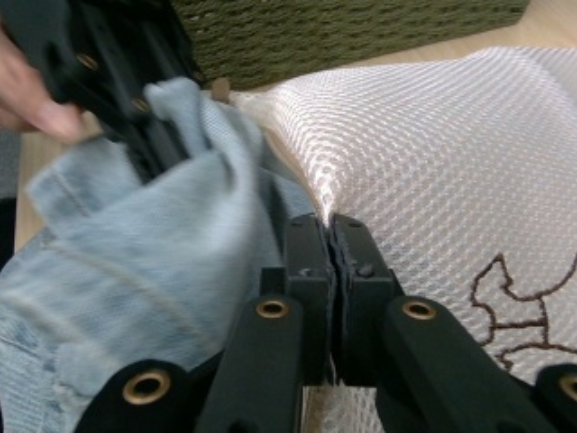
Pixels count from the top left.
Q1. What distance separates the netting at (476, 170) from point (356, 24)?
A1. Best guess: 0.204 metres.

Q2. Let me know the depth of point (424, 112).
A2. The camera is 0.174 metres from point (424, 112).

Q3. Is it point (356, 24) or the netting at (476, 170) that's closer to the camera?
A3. The netting at (476, 170).

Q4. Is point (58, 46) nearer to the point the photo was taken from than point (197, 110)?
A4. yes

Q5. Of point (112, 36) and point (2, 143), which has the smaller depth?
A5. It looks like point (112, 36) is nearer.

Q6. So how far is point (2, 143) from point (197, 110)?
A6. Roughly 1.358 metres in a straight line.

